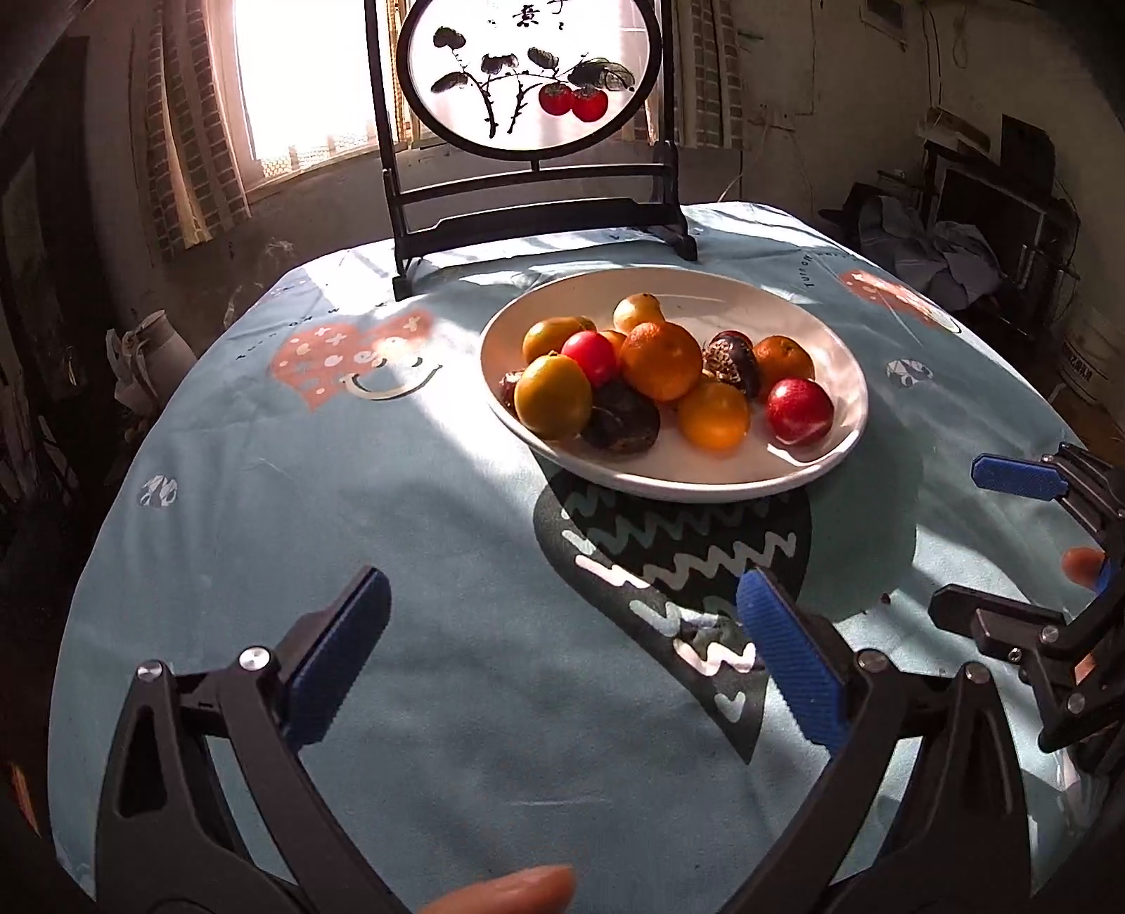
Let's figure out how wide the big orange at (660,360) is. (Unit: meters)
About 0.044 meters.
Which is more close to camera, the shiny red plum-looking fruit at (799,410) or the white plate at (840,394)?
The shiny red plum-looking fruit.
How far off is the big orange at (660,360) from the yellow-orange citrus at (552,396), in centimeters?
About 6.2 centimeters.
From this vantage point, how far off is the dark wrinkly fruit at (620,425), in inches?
About 8.5 inches.
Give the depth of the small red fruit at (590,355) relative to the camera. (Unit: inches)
About 9.0 inches.
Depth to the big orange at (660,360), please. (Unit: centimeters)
About 21.5 centimeters.
